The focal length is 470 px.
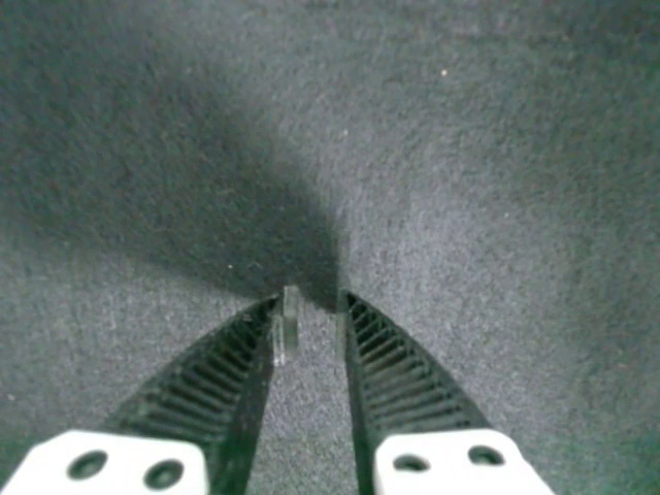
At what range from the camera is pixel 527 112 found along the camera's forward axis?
107 mm

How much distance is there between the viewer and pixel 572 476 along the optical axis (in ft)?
0.467

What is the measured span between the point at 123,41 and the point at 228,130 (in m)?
0.029

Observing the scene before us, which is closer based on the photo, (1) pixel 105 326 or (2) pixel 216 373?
(2) pixel 216 373

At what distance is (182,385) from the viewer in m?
0.089

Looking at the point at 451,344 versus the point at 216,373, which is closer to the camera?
the point at 216,373

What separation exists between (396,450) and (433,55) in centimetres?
8.1

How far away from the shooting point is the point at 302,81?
0.348ft

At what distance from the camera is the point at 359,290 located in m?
0.123

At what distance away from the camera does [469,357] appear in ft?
0.423

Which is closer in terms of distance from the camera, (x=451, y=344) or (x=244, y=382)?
(x=244, y=382)

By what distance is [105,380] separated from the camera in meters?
0.134

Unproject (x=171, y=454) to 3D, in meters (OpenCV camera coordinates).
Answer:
(-0.023, 0.032, 0.072)

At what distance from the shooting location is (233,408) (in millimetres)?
85

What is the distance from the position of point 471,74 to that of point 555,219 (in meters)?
0.041

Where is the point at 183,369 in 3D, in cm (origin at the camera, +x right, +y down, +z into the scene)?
(-2.7, 2.5, 9.2)

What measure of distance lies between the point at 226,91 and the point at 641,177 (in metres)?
0.100

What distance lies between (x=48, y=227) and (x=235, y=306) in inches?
2.00

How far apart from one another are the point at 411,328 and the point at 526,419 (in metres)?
0.045

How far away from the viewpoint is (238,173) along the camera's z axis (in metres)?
0.113

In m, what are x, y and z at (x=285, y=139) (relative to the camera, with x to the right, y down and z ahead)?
(-0.008, -0.024, 0.110)
